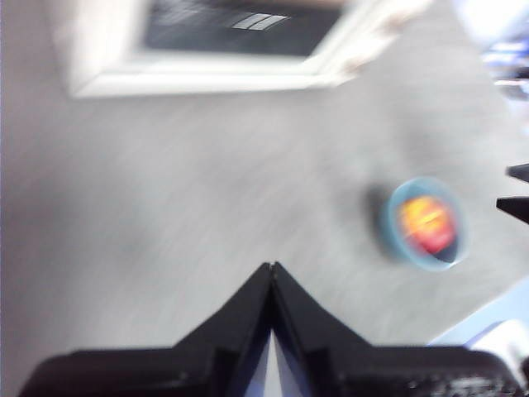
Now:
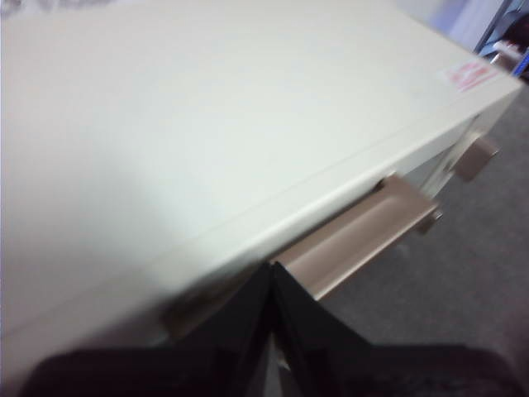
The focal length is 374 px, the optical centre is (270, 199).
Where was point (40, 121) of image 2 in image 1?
out of view
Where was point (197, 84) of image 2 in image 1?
out of view
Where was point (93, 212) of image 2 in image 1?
out of view
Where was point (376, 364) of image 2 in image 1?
on the gripper
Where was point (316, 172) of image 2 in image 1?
out of view
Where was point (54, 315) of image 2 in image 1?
out of view
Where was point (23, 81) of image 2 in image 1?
out of view
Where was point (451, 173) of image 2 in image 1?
[380, 31]
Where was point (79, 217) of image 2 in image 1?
out of view
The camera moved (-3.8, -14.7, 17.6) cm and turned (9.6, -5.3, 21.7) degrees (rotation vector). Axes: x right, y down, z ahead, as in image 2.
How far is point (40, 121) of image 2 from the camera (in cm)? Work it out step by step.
Match in image 1: out of view, so can't triangulate
Depth by eye ≈ 17.7 cm
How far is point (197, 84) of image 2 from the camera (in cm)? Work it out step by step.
Match in image 1: out of view, so can't triangulate
Depth by eye ≈ 20.9 cm
